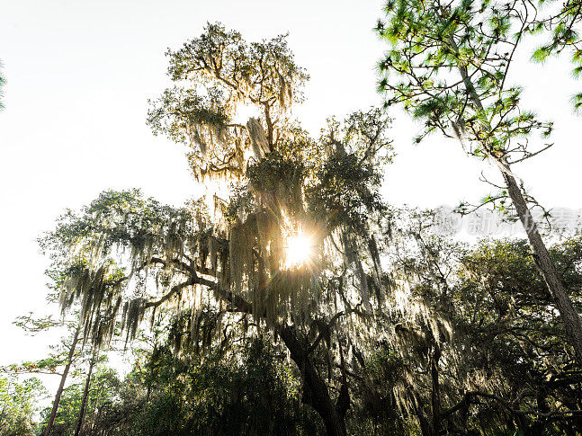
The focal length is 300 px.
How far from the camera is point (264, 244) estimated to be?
664 cm

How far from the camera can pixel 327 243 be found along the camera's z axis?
22.7 ft

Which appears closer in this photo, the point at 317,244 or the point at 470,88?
the point at 470,88

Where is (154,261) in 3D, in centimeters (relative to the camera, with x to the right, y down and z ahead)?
(-362, 114, 753)

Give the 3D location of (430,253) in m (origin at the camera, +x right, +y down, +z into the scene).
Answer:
(4.01, 1.06, 8.85)

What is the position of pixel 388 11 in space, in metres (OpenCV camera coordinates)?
(1.13, -2.45, 3.61)

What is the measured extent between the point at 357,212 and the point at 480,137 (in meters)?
3.65

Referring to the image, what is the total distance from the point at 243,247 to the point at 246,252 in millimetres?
137

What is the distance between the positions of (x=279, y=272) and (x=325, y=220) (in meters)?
1.60

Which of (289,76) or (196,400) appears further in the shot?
(289,76)

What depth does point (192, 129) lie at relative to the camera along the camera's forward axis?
27.3ft

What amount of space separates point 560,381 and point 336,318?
7.00 m

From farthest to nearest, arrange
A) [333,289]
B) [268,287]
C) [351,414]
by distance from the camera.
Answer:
[351,414] → [333,289] → [268,287]

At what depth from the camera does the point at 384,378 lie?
27.9 feet

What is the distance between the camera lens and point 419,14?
11.9ft

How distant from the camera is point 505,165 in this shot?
3.85 metres

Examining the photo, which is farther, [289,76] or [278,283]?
[289,76]

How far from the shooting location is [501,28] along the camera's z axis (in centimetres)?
350

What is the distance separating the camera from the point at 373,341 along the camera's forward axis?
9.22m

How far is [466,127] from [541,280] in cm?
674

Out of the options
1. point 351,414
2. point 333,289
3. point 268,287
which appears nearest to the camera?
point 268,287

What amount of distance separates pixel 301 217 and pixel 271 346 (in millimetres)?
3999

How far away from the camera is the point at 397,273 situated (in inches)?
341
